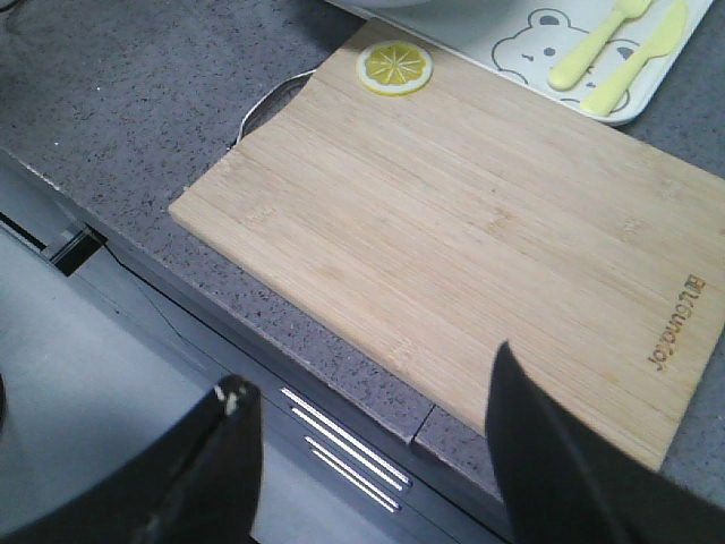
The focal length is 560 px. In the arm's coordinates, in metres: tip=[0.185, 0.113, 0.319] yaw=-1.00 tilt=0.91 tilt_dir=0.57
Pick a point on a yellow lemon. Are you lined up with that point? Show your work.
Yellow lemon: pixel (393, 68)
Spot straight below the gripper: (374, 526)
Offset right in the image ≈ 0.023 m
Offset up in the image ≈ 0.318 m
Image right, in the arm's axes = (cos(yaw), sin(yaw)) = (cos(-1.00), sin(-1.00)) = (0.540, -0.841)
Image up, in the arm's axes = (-sin(yaw), cos(yaw)) = (0.841, 0.540)
Move = offset right · image right + offset up · image up = 0.023 · (0.540, -0.841) + 0.318 · (0.841, 0.540) = (0.280, 0.152) m
Target = tip + move = (0.185, 0.113) + (0.280, 0.152) = (0.465, 0.265) m
Length of the move = √(0.280² + 0.152²) = 0.319 m
Lined up (within 0.02 m)? 0.319 ≥ 0.02, so no
